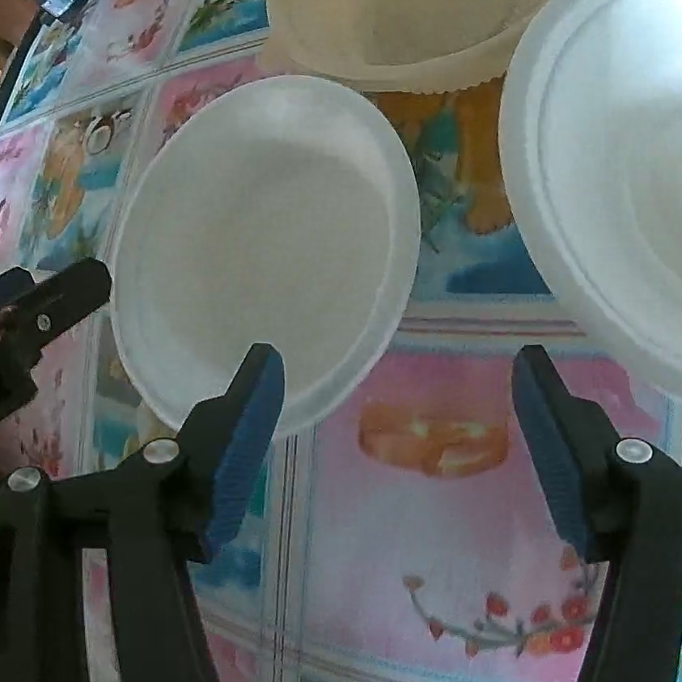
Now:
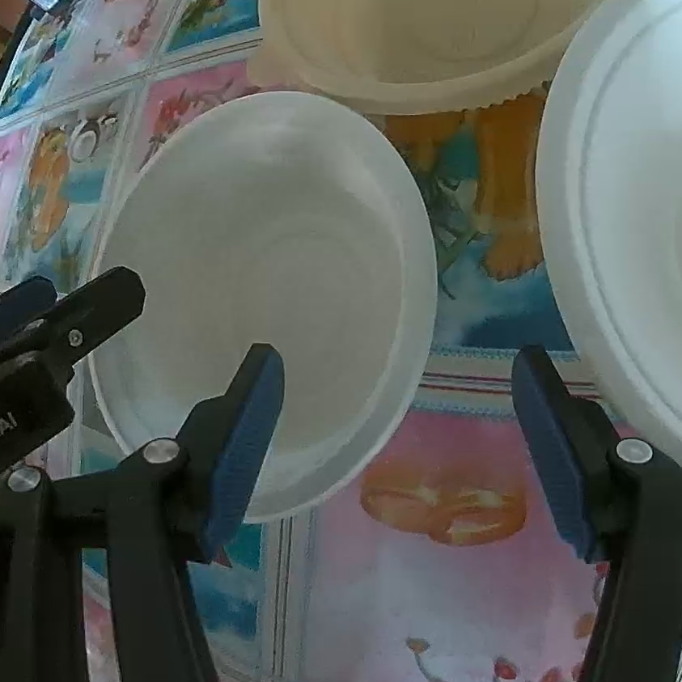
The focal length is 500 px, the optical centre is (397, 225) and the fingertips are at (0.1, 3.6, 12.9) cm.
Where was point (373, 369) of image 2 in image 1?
[367, 317]
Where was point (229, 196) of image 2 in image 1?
[238, 171]
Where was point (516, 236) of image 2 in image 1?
[492, 198]
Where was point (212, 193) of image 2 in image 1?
[224, 169]
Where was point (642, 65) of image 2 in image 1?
[592, 48]
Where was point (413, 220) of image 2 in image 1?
[402, 186]
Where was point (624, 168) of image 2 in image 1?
[578, 131]
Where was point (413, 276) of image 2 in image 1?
[399, 237]
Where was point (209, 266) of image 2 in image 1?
[219, 236]
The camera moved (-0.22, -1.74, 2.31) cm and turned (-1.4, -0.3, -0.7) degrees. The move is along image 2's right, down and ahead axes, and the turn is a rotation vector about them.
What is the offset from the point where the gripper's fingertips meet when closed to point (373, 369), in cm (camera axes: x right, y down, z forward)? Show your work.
In image 1: (367, 317)
Lens distortion: small
Without the rotation = (367, 317) rotated by (1.4, 0.3, 0.7) degrees = (369, 304)
Disparity in y = 304 − 369 = -65 px
Pixels from centre = 304 − 225 = 79 px
Depth = (focal length × move down − pixels from centre × move ahead) / disparity = (500 × (-1.74) − 79 × 2.31) / (-65) = (-870 − 182.49) / (-65) = -1052.49 / (-65) = 16.2 cm
Right of the camera = (x − centre x) × depth / focal length = (373 − 397) × 16.2 / 500 = -0.8 cm
Down from the camera = (y − centre y) × depth / focal length = (369 − 225) × 16.2 / 500 = 4.7 cm
From the fingertips = (right, down, depth) − fingertips = (-0.8, 4.7, 16.2) − (0.1, 3.6, 12.9) = (-0.9, 1.1, 3.3) cm
Between the fingers? no
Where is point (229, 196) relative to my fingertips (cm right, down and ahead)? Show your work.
In image 1: (238, 171)
Lens distortion: small
Without the rotation = (238, 171) rotated by (1.4, 0.3, 0.7) degrees = (241, 157)
Disparity in y = 157 − 196 = -39 px
Pixels from centre = 157 − 225 = -68 px
Depth = (focal length × move down − pixels from centre × move ahead) / disparity = (500 × (-1.74) − (-68) × 2.31) / (-39) = (-870 − (-157.08)) / (-39) = -712.92 / (-39) = 18.3 cm
Right of the camera ≈ -6.4 cm
Down from the camera ≈ -1.1 cm
From the fingertips = (right, down, depth) − fingertips = (-6.4, -1.1, 18.3) − (0.1, 3.6, 12.9) = (-6.5, -4.7, 5.4) cm
Between the fingers? no
